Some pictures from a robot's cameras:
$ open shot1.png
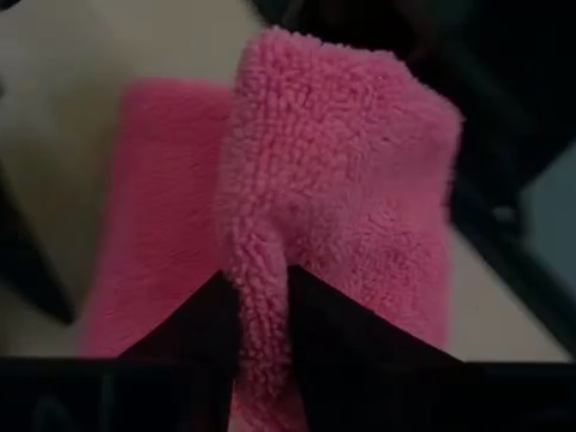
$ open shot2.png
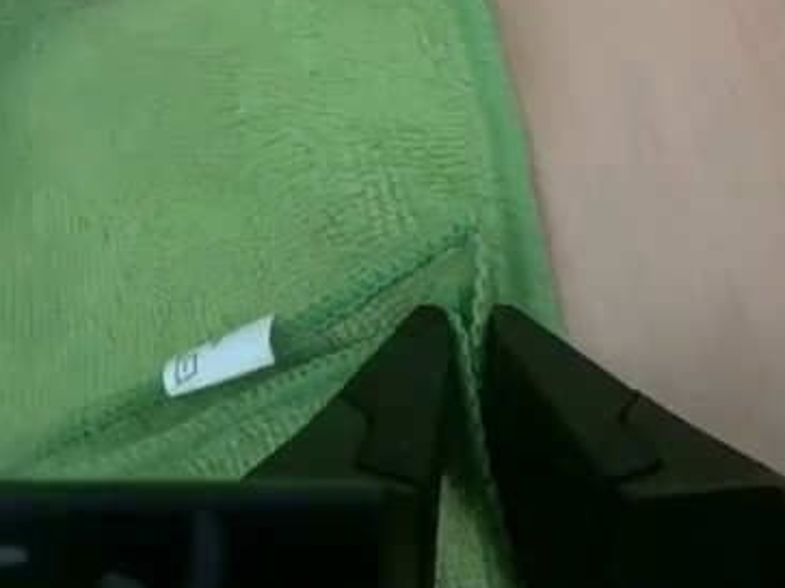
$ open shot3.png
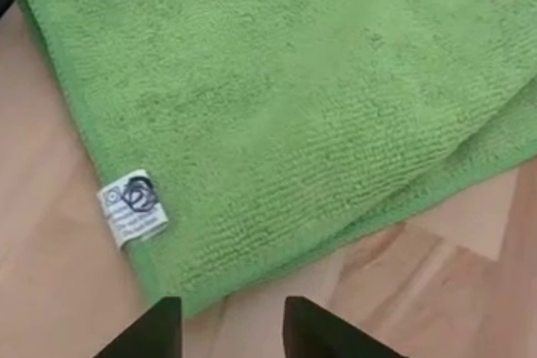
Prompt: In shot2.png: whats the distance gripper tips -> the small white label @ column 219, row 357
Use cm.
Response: 5.0 cm

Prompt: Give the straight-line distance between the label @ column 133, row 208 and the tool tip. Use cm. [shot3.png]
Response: 5.8 cm

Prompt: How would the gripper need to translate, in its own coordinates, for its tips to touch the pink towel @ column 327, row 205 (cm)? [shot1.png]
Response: right 1.5 cm, then up 2.4 cm, then forward 0.0 cm

